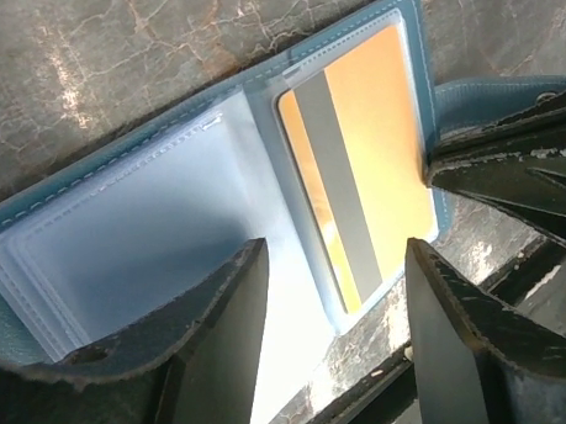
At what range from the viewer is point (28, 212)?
0.394 feet

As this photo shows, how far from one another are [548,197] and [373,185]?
0.218ft

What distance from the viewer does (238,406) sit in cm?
10.6

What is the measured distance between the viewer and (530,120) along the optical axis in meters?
0.17

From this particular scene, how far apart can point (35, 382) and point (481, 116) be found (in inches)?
7.71

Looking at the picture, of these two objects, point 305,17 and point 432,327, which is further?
point 305,17

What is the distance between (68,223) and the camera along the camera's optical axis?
124 mm

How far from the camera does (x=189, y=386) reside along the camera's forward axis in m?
0.07

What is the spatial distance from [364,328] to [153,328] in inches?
5.28

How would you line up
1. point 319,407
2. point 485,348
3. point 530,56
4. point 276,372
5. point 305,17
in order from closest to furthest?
1. point 485,348
2. point 305,17
3. point 276,372
4. point 319,407
5. point 530,56

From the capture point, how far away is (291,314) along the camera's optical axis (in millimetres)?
170

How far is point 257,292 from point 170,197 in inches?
1.25

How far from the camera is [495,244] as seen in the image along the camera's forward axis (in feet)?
0.86

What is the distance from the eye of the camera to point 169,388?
2.61 inches

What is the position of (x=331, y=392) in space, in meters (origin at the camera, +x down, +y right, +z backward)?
(0.069, 0.019, -0.207)

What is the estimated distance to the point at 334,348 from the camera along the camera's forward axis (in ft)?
0.66

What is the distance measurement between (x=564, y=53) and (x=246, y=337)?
0.23 metres

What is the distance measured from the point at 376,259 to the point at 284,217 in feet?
0.15

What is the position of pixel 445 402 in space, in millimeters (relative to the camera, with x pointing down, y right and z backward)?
(33, 28, -90)

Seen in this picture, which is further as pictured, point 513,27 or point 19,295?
point 513,27

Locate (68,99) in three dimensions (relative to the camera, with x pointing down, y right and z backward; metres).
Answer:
(-0.025, -0.046, -0.121)

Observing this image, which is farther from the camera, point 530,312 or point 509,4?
point 530,312

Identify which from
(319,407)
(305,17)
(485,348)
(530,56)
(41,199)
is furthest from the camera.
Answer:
(530,56)
